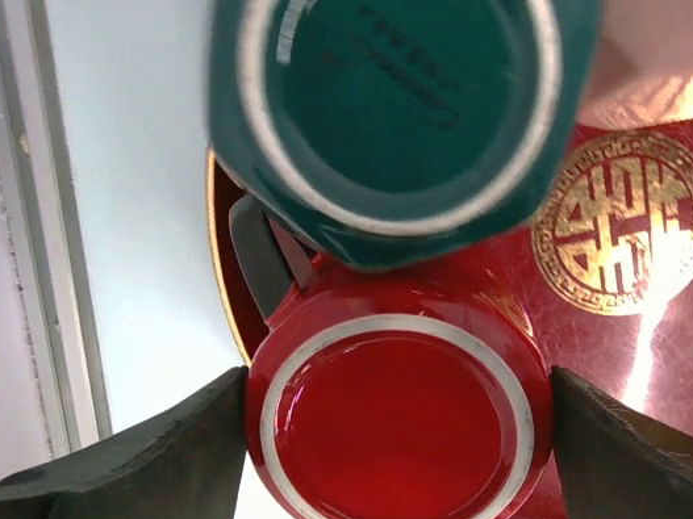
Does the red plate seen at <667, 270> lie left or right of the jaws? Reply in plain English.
With respect to the fingers, the red plate seen at <667, 270> is located on the right.

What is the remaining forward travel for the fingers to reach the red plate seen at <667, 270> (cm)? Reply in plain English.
To be level with the red plate seen at <667, 270>, the gripper must still advance 6.1 cm.

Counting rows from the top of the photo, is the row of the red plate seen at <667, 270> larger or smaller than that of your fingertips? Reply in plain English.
The row number is smaller for the red plate seen at <667, 270>.

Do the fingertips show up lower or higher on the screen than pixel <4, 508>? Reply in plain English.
In the photo, the fingertips appear higher than pixel <4, 508>.

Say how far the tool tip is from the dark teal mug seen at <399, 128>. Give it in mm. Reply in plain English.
The dark teal mug seen at <399, 128> sits 85 mm from the gripper's fingertips.

